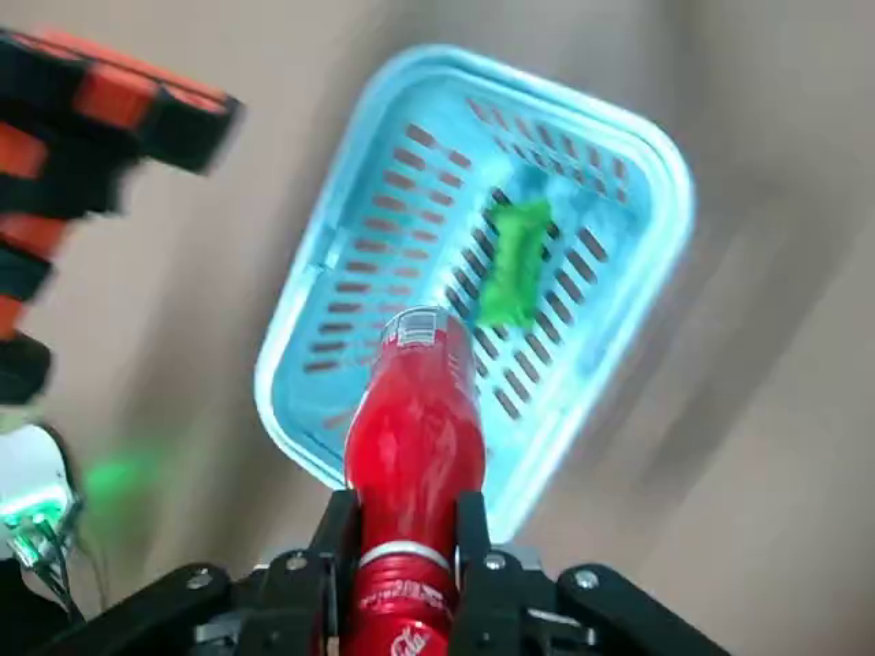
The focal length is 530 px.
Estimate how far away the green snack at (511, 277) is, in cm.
48.6
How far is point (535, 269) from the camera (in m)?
0.498
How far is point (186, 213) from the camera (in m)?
0.683
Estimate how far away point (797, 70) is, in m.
0.419
